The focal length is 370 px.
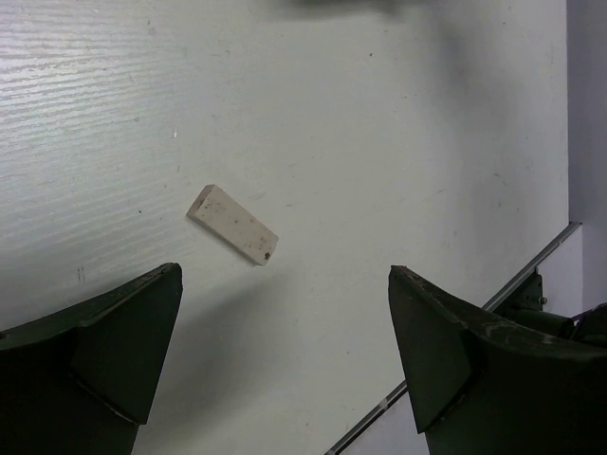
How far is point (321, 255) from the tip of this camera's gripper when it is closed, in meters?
0.117

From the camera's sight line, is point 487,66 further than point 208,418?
Yes

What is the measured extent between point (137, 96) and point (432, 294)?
6.30 inches

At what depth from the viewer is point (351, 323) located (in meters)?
0.291

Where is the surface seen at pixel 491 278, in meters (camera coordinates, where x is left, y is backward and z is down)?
(-0.229, -0.433, 0.055)

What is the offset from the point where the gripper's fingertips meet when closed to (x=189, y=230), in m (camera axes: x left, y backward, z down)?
(0.053, -0.053, -0.017)

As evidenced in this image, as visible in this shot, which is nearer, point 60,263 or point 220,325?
point 60,263

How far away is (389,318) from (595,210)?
1.632 feet

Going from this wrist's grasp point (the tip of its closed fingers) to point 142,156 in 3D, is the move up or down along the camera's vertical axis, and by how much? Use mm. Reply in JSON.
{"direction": "up", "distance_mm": 54}

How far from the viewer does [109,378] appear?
0.094m

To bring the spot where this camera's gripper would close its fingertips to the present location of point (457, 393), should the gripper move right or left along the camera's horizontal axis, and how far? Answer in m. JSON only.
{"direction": "right", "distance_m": 0.042}

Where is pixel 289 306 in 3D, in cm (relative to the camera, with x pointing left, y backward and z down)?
(0.4, -25.1, 5.1)

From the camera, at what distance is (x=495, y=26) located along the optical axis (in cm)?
38.3

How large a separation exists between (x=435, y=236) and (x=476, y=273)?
3.84 inches

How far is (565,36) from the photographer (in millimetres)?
499

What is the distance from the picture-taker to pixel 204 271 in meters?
0.210

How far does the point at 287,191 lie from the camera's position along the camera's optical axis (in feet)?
0.789

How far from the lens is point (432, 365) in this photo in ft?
0.332

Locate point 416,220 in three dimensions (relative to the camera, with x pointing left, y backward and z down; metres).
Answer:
(-0.107, -0.330, -0.010)

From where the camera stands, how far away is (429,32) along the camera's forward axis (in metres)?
0.315

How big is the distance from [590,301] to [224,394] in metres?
0.705

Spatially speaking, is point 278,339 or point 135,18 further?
point 278,339

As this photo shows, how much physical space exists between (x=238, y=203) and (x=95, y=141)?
8.0cm

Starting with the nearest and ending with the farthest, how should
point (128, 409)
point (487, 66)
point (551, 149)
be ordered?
point (128, 409)
point (487, 66)
point (551, 149)

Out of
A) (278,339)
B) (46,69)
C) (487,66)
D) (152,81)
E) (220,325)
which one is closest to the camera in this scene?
(46,69)

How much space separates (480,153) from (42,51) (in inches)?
14.99

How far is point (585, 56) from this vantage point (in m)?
0.534
